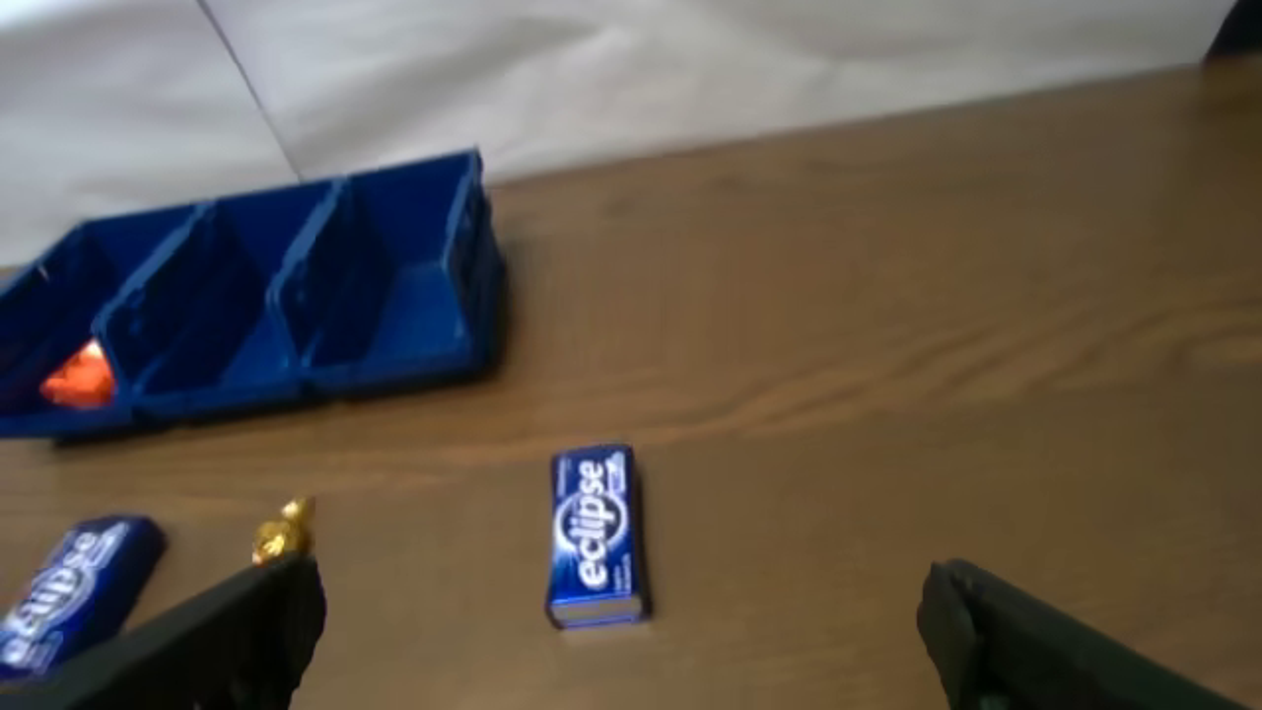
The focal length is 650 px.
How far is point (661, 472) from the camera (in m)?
0.314
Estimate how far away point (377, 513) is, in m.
0.322
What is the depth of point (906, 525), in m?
0.272
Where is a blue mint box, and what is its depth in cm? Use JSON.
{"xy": [598, 590], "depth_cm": 24.6}
